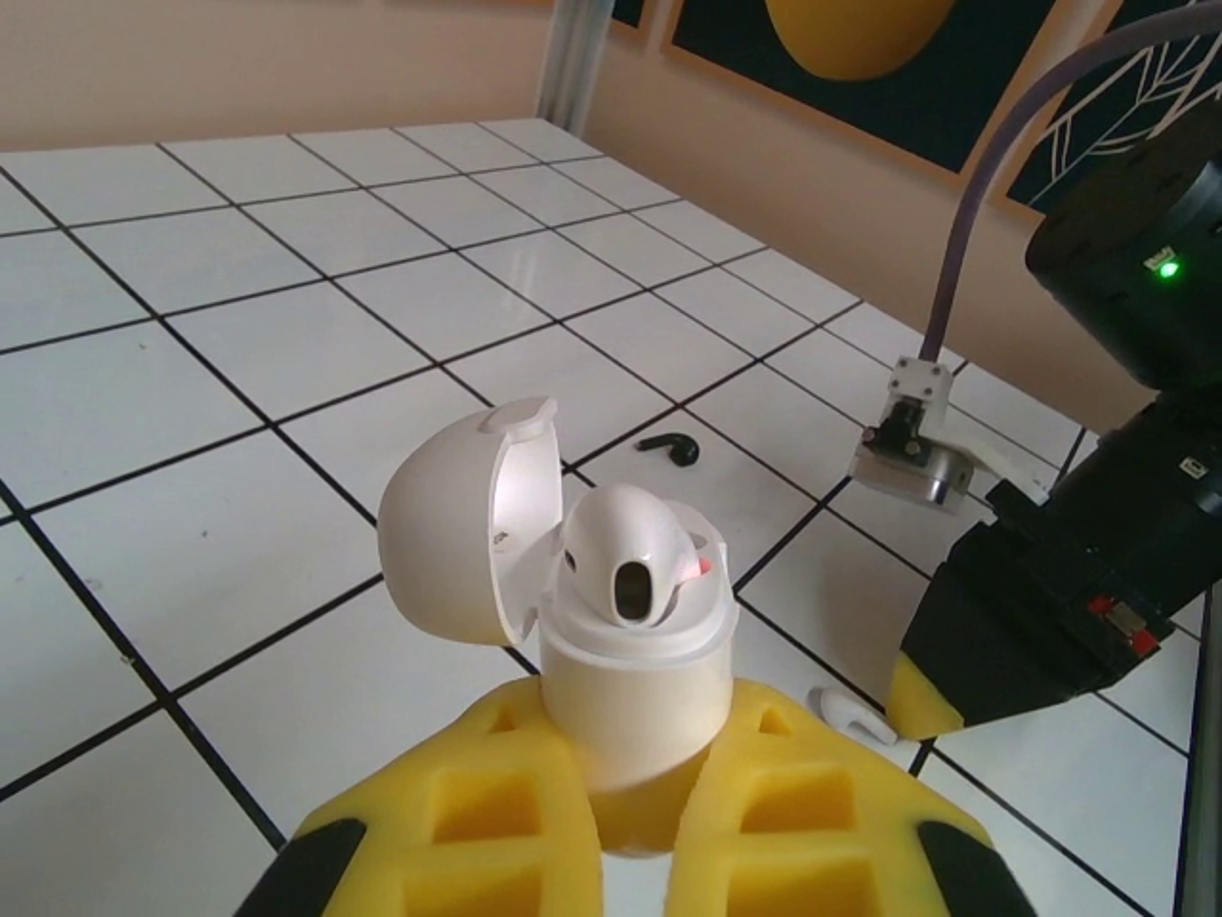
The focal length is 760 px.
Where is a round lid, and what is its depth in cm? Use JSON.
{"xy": [468, 514], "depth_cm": 7.8}
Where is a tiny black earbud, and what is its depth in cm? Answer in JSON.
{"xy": [684, 449], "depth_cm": 40.0}
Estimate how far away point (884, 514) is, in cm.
42.1
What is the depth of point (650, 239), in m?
0.626
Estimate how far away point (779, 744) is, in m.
0.073
